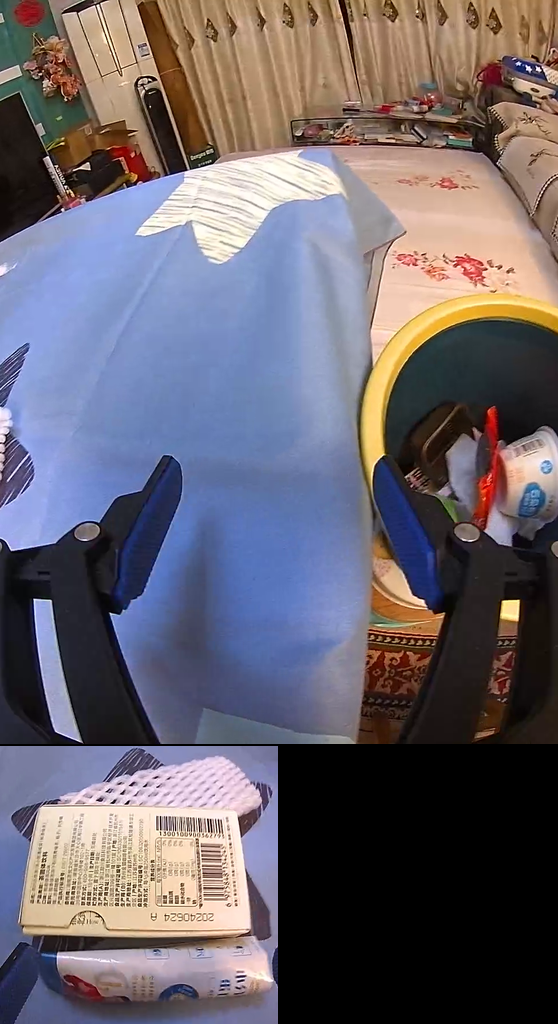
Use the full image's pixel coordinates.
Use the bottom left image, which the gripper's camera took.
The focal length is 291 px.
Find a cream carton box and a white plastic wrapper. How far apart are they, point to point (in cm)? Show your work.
Cream carton box: at (133, 871), depth ≈ 14.3 cm
White plastic wrapper: at (159, 979), depth ≈ 12.8 cm
Gap in the image plane ≈ 5.2 cm
Depth gap = 14.3 − 12.8 = 1.5 cm
Straight-line distance = √(gap in the image plane² + depth gap²) = √(5.2² + 1.5²) = 5.4 cm
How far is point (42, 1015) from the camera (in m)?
0.137
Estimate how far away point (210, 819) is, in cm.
15.6
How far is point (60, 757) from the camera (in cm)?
27.6
